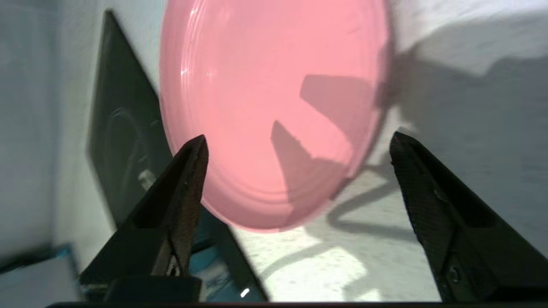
The distance from the camera to the point at <391, 37> is 13.4cm.
The scene depth at the pink plate at pixel <266, 107> is 19.2cm.
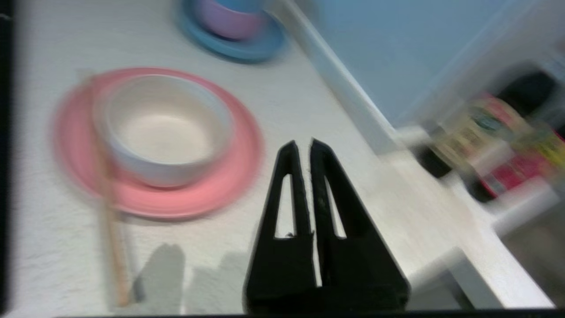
The distance from the camera to the point at <342, 151> is 41.3cm.
